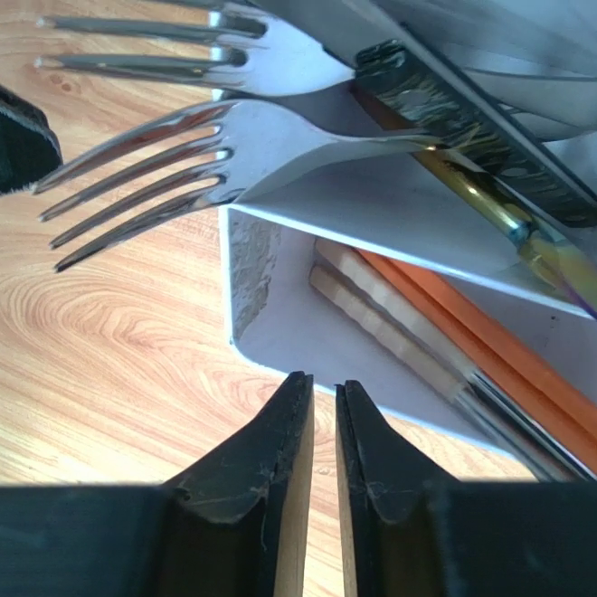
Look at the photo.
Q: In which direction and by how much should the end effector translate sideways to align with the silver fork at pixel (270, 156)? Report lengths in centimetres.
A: 1.2 to the left
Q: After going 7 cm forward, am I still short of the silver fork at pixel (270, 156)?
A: Nope
